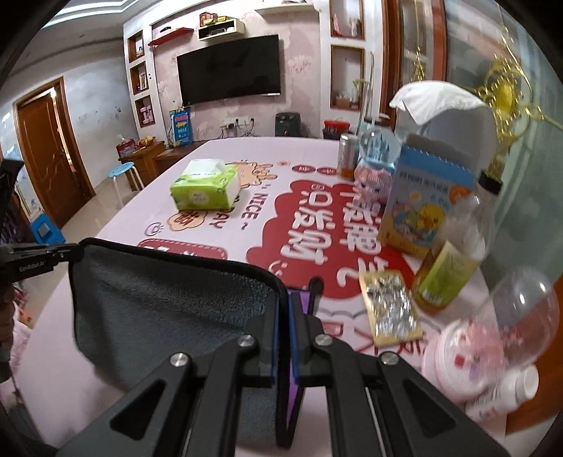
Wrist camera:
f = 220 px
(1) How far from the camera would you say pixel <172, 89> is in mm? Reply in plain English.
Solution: Close to 1743 mm.
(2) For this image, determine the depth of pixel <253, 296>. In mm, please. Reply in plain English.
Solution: It's about 147 mm away.
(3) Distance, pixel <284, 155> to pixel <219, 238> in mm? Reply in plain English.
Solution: Around 412 mm.
